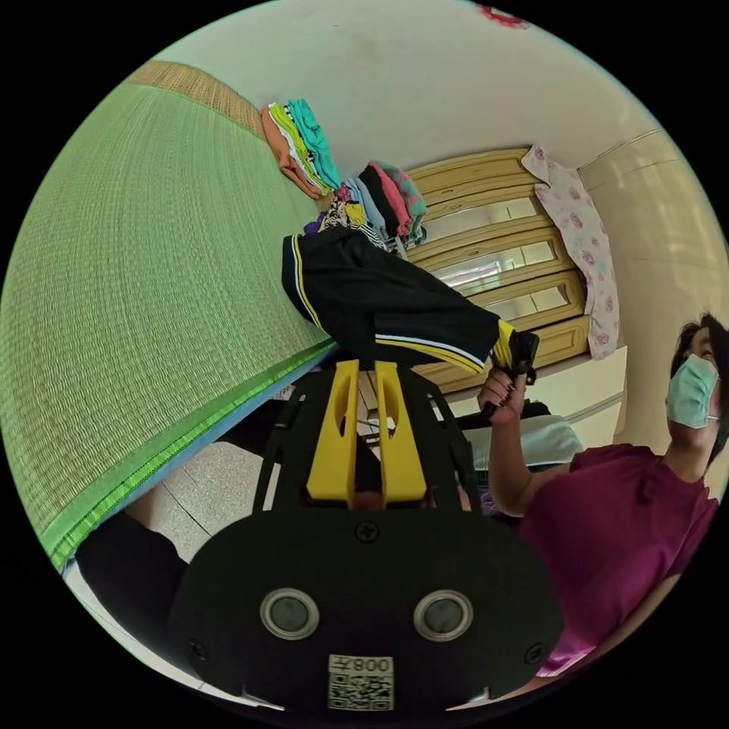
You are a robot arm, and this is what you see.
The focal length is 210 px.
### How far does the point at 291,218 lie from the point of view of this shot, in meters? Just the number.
0.47

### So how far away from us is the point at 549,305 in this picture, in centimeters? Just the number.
124

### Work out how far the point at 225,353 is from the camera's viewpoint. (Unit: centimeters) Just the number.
23

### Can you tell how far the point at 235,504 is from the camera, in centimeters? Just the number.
63

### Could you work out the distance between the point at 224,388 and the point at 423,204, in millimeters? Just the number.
1219

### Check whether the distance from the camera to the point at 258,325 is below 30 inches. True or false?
True.

